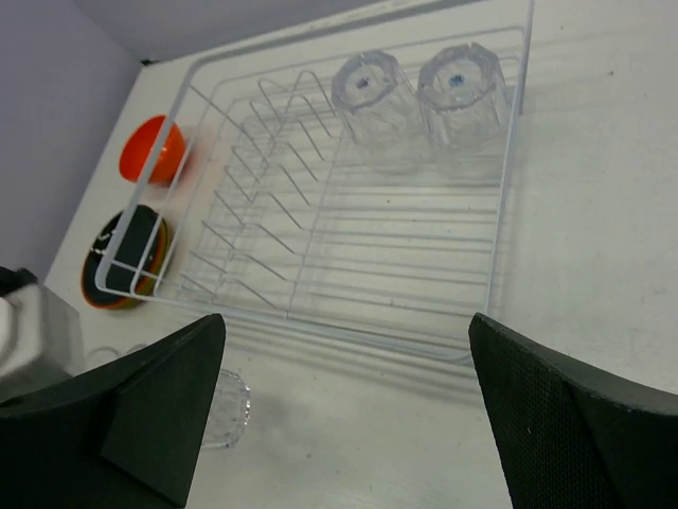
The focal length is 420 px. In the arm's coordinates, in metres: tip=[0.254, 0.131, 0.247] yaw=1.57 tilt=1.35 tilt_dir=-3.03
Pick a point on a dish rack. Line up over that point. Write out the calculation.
Dish rack: at (300, 238)
Going straight down, the gripper lands at: (476, 394)
Gap right in the image ~ -0.176 m
Gap up in the image ~ 0.184 m
Image right, in the arm's axes = (cos(yaw), sin(yaw)) = (cos(1.57), sin(1.57)) = (0.001, 1.000)
Image up, in the arm's axes = (-sin(yaw), cos(yaw)) = (-1.000, 0.001)
Move = gap right * image right + gap up * image up = -0.176 * (0.001, 1.000) + 0.184 * (-1.000, 0.001) = (-0.184, -0.176) m
Target = tip + move = (0.254, 0.131) + (-0.184, -0.176) = (0.070, -0.045) m
Length of the move = sqrt((-0.184)**2 + (-0.176)**2) = 0.255 m
Already lined up (within 0.02 m)? 0.255 >= 0.02, so no
